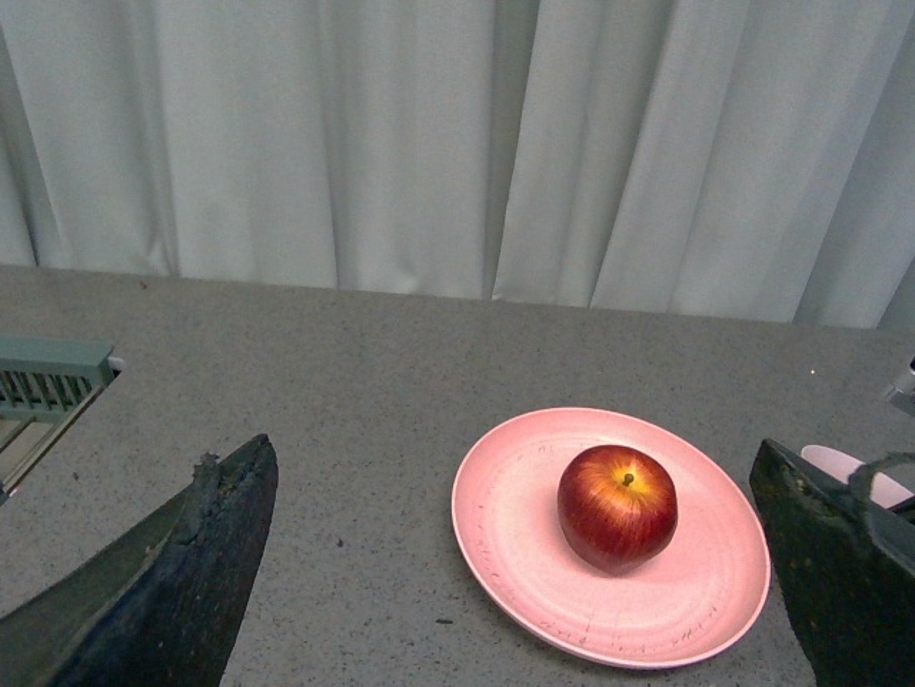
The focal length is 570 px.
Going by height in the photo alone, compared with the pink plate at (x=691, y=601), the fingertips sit higher.
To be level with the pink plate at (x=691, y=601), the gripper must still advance 167 mm.
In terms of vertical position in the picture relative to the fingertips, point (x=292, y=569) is further down.
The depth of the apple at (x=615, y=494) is 369 mm.
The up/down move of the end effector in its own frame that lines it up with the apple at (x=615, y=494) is 197 mm down.
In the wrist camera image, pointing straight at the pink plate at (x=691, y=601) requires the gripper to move down.
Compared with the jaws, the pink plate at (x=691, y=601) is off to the right.
